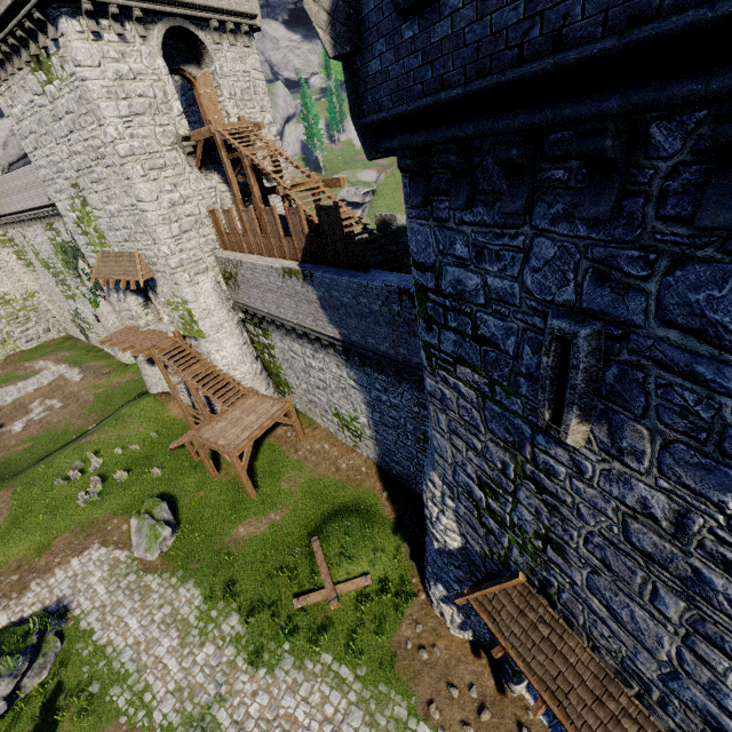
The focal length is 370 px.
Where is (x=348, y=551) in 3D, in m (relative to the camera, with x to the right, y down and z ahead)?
(-0.71, 7.44, 14.65)

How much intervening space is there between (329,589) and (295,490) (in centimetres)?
568

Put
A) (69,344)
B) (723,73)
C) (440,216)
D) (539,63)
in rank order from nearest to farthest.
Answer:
1. (723,73)
2. (539,63)
3. (440,216)
4. (69,344)

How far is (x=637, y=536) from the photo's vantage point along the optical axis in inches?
187

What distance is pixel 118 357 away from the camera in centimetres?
3444

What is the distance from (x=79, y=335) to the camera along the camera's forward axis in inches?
1640

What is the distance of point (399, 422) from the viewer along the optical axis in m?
14.8

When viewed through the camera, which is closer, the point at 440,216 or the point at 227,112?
the point at 440,216

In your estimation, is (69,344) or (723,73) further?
(69,344)

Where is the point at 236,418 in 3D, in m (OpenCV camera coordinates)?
(-6.70, 2.69, 18.89)

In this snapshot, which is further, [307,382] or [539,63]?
[307,382]

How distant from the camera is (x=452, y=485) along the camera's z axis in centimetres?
934

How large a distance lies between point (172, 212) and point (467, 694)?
22259mm

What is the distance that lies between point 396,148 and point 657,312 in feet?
13.4

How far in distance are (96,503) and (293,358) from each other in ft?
43.3

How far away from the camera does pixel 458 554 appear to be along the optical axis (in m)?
10.5

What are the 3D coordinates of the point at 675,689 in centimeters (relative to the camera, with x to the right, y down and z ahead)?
(439, 458, 519)

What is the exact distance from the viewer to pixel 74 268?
32.4 metres

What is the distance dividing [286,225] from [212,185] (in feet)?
13.9

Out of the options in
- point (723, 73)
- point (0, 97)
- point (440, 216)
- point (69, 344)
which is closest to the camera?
point (723, 73)

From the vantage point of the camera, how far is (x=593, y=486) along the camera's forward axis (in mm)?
5113

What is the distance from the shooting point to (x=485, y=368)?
6266mm

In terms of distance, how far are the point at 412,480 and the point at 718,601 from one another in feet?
41.6
